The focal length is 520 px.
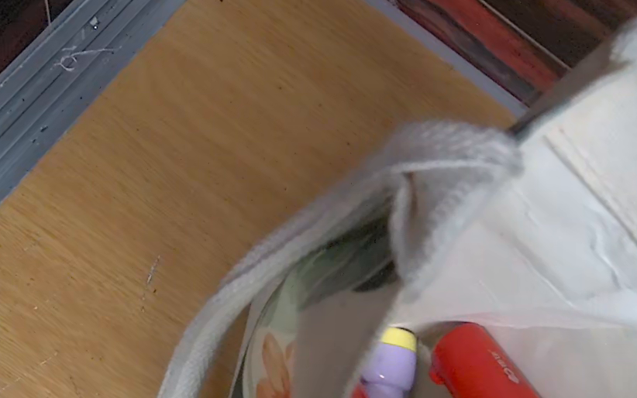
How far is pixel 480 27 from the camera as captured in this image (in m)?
0.480

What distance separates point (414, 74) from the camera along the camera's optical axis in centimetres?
47.8

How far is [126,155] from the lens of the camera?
13.87 inches

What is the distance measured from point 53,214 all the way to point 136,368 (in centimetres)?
10.6

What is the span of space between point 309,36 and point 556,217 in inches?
13.54

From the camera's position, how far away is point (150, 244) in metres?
0.333

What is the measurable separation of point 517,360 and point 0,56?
387 mm

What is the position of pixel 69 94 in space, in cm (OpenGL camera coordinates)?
(-18.5, 7.1, -38.0)

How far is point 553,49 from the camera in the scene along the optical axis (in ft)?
1.527

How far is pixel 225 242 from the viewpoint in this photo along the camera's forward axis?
352 mm

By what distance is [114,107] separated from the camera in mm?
363

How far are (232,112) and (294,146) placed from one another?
5.3 centimetres

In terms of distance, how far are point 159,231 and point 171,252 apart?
16 mm

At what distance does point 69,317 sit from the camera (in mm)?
296

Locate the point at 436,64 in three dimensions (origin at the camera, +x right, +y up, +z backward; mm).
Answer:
(103, 108, -492)

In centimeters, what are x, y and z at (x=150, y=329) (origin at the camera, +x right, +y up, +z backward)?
(-10.5, -7.7, -31.0)

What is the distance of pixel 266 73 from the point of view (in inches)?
16.76

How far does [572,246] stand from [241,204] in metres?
0.251
